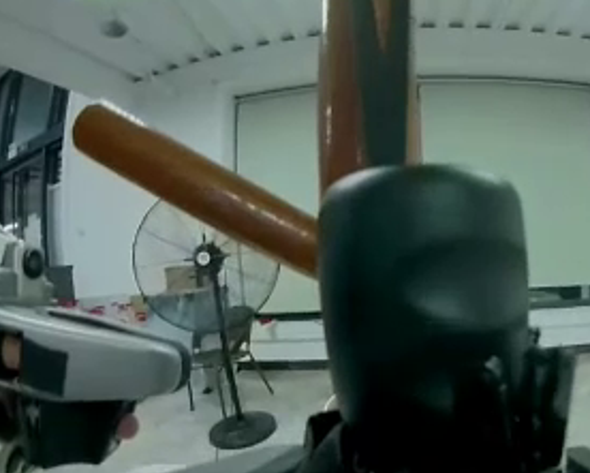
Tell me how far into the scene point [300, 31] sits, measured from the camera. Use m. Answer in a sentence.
I'd say 2.81 m.

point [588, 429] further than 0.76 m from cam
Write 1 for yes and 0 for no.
1

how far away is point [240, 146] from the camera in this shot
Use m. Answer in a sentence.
It's about 3.37 m away.

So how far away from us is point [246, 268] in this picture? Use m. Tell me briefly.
1.94 m or so.

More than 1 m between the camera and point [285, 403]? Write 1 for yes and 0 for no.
1

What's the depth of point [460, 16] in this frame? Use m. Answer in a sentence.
Point [460, 16] sits about 2.26 m away.

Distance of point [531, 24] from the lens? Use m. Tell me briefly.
2.09 m.

